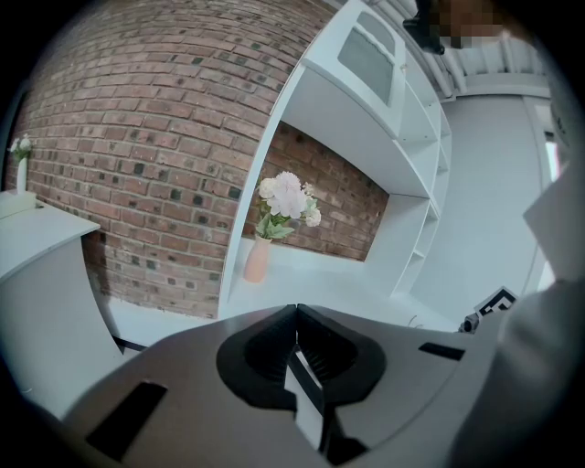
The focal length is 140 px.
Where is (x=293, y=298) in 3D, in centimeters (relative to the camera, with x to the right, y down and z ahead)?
(-0.3, 17.6, 36.3)

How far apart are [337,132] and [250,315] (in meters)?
0.49

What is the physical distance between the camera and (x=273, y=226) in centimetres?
30.3

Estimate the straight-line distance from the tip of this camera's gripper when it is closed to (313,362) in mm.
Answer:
50

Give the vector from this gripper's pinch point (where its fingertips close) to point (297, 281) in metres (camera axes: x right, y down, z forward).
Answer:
(0.001, 0.108, 0.349)

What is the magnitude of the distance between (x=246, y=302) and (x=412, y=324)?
0.57 m

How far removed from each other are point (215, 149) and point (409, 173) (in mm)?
694

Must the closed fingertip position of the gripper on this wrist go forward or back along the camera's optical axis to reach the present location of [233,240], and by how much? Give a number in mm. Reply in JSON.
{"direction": "forward", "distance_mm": 112}

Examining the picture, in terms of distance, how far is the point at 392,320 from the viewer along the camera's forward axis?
37.1 cm

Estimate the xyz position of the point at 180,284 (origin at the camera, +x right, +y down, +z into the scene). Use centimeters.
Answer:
(-48.7, 21.3, 47.4)

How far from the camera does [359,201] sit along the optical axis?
706mm

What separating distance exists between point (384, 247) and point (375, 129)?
0.57m

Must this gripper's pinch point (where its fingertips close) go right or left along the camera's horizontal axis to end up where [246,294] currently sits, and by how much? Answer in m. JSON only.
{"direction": "left", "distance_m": 0.126}

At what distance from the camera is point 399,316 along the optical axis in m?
0.40

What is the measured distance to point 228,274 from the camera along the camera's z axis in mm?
236

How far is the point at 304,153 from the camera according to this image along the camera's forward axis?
51.7 cm

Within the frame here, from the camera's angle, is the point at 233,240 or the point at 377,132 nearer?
the point at 233,240

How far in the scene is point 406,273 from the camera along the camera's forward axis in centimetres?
71.0

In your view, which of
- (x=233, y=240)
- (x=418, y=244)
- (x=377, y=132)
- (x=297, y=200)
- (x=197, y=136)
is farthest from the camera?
(x=418, y=244)

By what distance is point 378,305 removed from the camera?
45.4 centimetres

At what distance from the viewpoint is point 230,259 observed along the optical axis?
229 mm

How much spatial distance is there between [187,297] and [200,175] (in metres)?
0.52

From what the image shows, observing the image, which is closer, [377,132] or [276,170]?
[377,132]

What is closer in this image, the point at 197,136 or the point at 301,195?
the point at 301,195

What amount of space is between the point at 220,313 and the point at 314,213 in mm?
284

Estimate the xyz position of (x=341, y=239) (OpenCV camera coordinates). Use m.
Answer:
(0.254, 0.027, 0.735)

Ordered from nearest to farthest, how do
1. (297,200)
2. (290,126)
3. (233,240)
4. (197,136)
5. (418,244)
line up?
(233,240)
(297,200)
(197,136)
(290,126)
(418,244)
